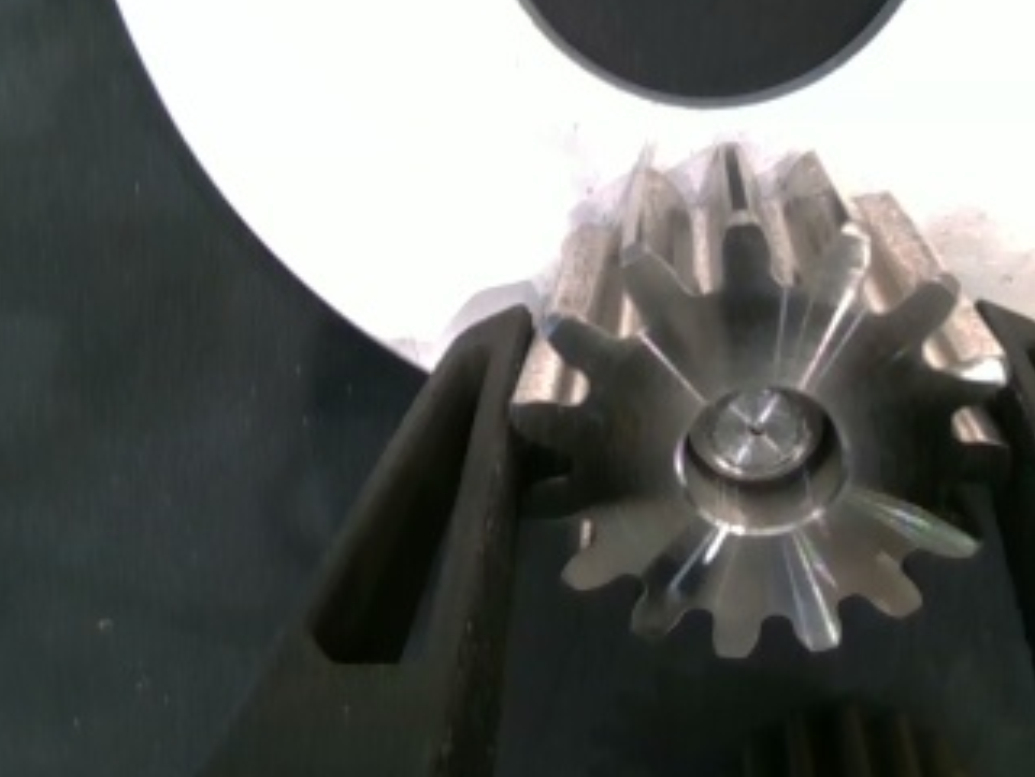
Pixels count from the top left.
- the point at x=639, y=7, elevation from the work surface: 0 mm
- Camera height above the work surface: 130 mm
